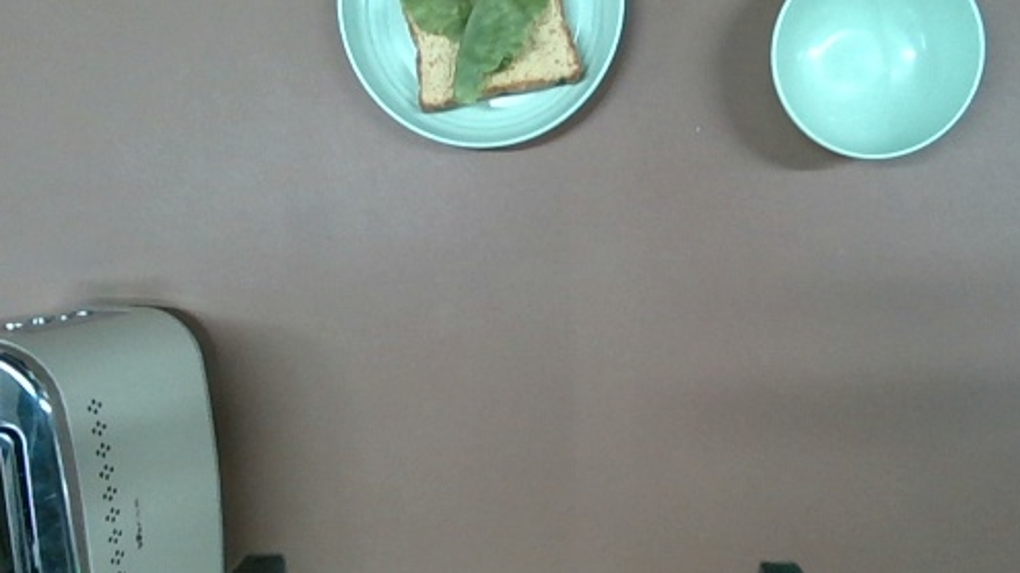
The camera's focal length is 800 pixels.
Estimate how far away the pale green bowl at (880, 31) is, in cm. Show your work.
Actual span ≈ 13.3 cm
Opposite edges: (771, 51), (983, 51)
Span in the image = 983 − 771 = 212 px
Distance from the camera = focal length × actual span ÷ span in the image = 800 × 13.3 ÷ 212 = 50.2 cm
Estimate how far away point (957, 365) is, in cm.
58.0
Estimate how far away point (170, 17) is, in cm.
58.0
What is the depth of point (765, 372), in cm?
58.8
